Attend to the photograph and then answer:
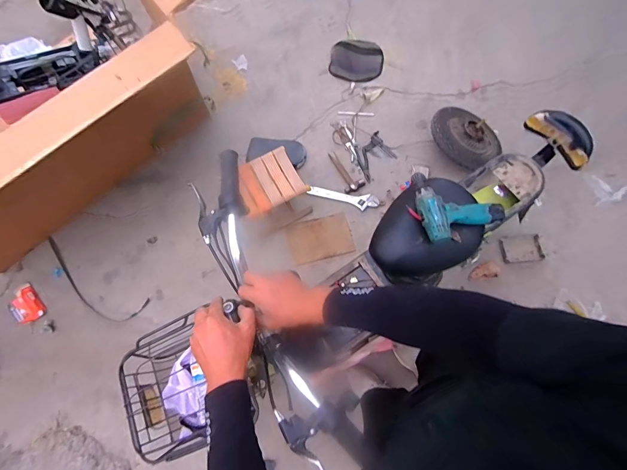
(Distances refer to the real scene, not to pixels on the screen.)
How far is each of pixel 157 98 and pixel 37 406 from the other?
140.8 centimetres

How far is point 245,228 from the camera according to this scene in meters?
1.509

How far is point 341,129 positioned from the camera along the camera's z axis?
5.651 ft

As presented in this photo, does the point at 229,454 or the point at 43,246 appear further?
the point at 43,246

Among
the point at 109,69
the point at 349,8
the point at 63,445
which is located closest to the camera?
the point at 109,69

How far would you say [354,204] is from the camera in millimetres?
1610

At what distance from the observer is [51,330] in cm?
149.0

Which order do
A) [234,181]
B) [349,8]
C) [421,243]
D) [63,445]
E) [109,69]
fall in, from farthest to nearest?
[349,8] > [63,445] > [109,69] > [421,243] > [234,181]

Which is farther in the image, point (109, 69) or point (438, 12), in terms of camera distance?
point (438, 12)

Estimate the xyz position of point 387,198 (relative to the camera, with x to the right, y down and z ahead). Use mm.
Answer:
(344, -168, 1611)

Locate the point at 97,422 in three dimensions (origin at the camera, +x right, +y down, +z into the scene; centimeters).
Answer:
(-86.8, 75.3, 138.9)

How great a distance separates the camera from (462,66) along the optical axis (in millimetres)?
1765

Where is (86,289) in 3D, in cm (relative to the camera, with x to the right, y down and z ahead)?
(-102.3, 24.7, 156.0)

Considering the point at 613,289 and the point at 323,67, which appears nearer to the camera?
the point at 613,289

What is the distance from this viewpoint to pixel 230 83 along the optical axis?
1848mm

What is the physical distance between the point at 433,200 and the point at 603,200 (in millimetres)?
1285

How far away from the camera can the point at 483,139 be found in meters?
1.536

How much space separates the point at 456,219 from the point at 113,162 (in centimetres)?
167.2

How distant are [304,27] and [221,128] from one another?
0.833 meters

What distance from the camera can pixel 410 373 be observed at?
1.259 meters

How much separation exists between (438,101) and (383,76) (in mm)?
347

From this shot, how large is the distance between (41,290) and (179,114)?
1.016 meters

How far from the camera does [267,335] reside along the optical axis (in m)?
0.603
